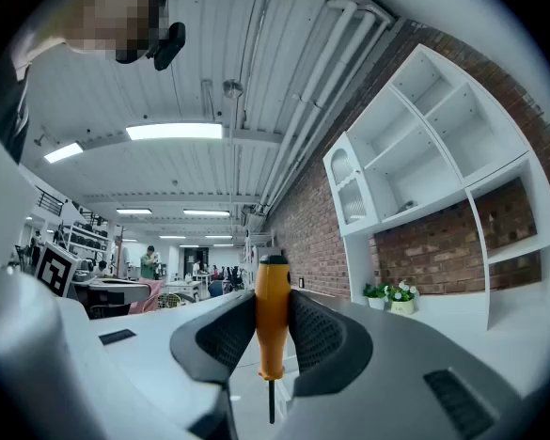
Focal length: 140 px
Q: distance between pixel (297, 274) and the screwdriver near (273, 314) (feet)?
7.5 feet.
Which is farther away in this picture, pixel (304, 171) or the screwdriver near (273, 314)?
Pixel (304, 171).
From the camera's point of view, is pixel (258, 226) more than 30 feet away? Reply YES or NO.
NO.
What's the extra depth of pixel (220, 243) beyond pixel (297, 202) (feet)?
7.1 feet.
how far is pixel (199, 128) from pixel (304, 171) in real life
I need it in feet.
5.0 feet.
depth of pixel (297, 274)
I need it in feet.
7.2 feet.
